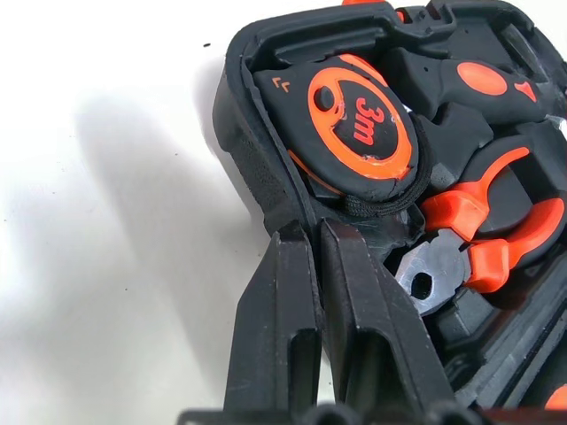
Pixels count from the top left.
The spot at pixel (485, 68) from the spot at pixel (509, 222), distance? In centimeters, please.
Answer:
5.9 centimeters
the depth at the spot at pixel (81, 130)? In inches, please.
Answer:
4.3 inches
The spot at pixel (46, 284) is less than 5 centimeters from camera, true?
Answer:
No
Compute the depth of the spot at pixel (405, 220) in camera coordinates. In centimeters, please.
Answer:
10.3 centimeters
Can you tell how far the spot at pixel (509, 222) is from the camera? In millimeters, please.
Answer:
117 millimeters
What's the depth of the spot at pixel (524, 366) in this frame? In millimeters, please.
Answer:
123 millimeters
